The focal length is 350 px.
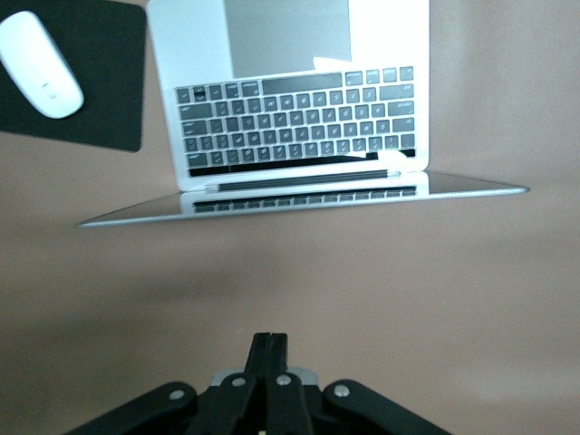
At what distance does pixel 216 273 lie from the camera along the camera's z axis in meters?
0.47

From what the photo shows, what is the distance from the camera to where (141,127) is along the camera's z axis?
41.9cm

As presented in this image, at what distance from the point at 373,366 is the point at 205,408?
447 mm

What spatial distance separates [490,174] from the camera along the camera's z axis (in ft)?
1.39

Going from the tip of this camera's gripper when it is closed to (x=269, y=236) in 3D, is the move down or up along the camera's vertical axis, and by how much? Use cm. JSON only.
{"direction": "up", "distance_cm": 4.2}

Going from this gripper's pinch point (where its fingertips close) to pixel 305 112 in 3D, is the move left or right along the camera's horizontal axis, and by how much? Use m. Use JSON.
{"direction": "right", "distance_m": 0.025}

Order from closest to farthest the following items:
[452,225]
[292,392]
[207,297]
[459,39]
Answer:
[292,392], [459,39], [452,225], [207,297]

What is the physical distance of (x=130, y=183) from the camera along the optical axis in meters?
0.44

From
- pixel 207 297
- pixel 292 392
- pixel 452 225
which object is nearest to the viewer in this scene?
pixel 292 392

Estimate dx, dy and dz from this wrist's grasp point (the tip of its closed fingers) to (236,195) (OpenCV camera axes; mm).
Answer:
(-56, -93, 251)

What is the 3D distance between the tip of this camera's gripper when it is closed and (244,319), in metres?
0.33

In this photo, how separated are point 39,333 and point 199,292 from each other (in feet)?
0.80

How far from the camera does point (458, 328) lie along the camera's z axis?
18.76 inches

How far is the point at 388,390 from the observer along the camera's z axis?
504 millimetres

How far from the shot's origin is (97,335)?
493mm

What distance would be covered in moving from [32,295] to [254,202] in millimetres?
359

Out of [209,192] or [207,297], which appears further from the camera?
[207,297]

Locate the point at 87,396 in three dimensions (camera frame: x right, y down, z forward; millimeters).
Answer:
(-307, 262, 520)

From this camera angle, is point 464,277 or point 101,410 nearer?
point 464,277

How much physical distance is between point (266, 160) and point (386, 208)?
0.16 meters

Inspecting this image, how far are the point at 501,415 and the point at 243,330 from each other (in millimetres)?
399

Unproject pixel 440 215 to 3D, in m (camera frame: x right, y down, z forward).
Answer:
(0.185, -0.008, 0.437)

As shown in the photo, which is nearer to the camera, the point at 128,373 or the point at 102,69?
the point at 102,69

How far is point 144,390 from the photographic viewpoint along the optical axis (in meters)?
0.52

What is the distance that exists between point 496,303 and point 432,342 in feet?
0.32

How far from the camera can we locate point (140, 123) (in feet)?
1.37

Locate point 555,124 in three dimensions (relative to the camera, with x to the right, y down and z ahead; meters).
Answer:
(0.306, -0.113, 0.406)
